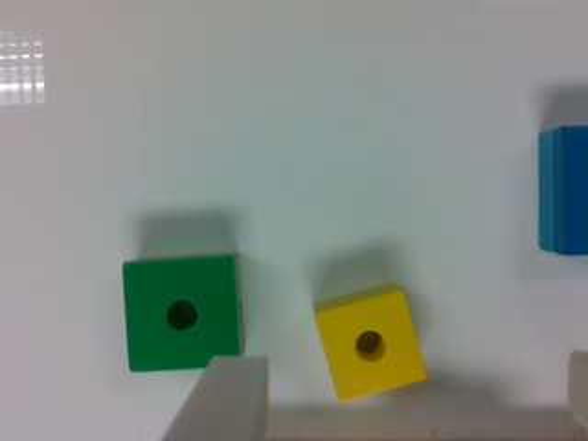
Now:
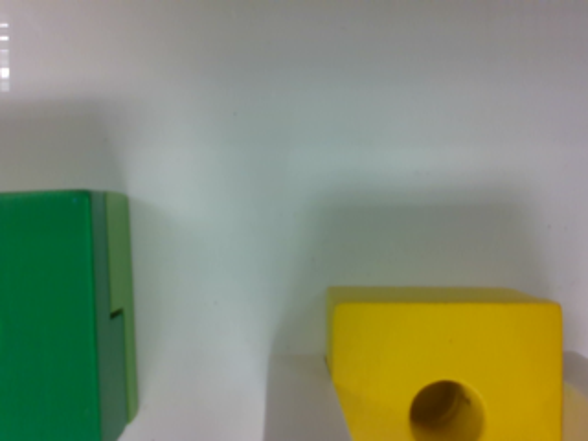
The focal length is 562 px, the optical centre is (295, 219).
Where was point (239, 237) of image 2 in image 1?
[289, 270]
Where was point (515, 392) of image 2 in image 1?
[405, 335]
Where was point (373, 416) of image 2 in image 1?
[349, 345]
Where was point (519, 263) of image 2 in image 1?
[417, 280]
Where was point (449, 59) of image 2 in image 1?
[384, 188]
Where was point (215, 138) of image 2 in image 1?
[278, 225]
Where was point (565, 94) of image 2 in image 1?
[437, 203]
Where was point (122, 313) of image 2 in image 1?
[240, 305]
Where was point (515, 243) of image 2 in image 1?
[416, 271]
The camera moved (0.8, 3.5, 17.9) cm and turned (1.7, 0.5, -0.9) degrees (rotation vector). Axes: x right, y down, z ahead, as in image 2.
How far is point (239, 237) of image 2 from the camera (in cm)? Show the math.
Same point in image 1: (289, 270)
Lens distortion: small
Corrected for the turn = (289, 270) rotated by (-1.7, -0.5, 0.9) degrees = (283, 287)
Disparity in y = 287 - 237 = 50 px
Pixels from centre = 287 - 219 = 68 px
Depth = (focal length × move down - pixels from centre × move ahead) / disparity = (562 × 3.5 - 68 × 17.9) / 50 = (1967 - 1217.2) / 50 = 749.8 / 50 = 15.0 cm
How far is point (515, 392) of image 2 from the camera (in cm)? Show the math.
Same point in image 1: (405, 335)
Lens distortion: small
Corrected for the turn = (405, 335) rotated by (-1.7, -0.5, 0.9) degrees = (399, 354)
Disparity in x = 399 - 515 = -116 px
Pixels from centre = 399 - 295 = 104 px
Depth = (focal length × move right - pixels from centre × move ahead) / disparity = (562 × 0.8 - 104 × 17.9) / (-116) = (449.6 - 1861.6) / (-116) = -1412 / (-116) = 12.2 cm
